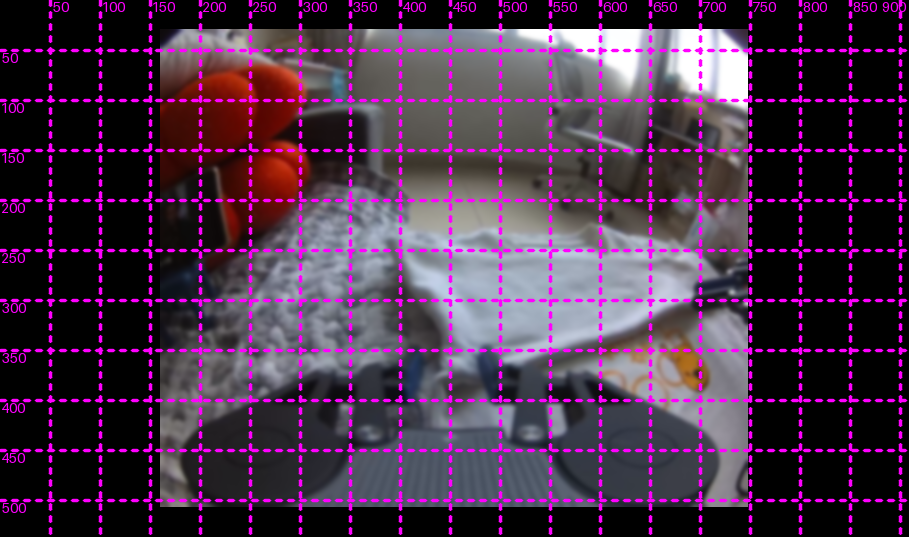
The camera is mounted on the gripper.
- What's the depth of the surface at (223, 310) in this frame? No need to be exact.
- Approx. 182mm
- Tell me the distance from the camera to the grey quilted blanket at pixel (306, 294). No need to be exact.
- Approx. 193mm
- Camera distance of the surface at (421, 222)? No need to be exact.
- Approx. 1211mm
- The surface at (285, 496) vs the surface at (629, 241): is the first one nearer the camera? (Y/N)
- Y
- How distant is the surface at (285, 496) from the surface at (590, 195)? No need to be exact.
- Approx. 1845mm
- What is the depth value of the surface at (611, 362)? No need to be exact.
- Approx. 165mm
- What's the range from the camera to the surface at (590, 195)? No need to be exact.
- Approx. 1559mm
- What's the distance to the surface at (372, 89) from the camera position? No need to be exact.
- Approx. 1554mm
